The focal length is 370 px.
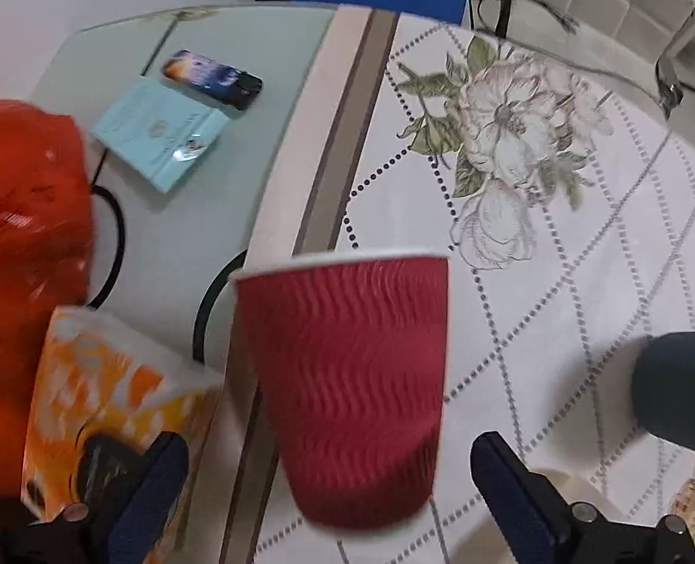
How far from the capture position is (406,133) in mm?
215

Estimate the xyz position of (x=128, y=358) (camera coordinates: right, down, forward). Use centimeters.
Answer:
(-10.0, 3.3, 14.4)

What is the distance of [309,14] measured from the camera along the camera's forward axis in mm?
235

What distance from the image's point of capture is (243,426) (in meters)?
0.19

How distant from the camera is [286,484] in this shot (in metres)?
0.19

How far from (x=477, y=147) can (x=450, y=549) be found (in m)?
0.25

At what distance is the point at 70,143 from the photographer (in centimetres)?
17.3

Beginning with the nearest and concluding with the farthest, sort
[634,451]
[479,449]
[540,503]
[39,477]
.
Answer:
[540,503], [479,449], [39,477], [634,451]

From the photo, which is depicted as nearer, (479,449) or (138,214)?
(479,449)

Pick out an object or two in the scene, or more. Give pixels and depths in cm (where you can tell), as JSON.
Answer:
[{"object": "dark phone", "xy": [212, 78], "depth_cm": 21.5}, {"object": "pale blue booklet", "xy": [160, 134], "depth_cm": 20.6}, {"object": "patterned white cloth", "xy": [597, 257], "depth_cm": 20.0}, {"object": "red ribbed paper cup", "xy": [346, 384]}]

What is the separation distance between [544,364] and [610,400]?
0.203ft

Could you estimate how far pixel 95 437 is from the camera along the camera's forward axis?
137mm

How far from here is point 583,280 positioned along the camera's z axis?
0.20 meters

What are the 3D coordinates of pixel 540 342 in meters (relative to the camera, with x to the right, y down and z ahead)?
(0.114, 0.032, 0.195)

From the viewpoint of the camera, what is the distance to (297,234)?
0.21 metres

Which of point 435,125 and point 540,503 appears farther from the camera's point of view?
point 435,125

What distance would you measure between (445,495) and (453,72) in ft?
0.90

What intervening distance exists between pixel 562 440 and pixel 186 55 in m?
0.37
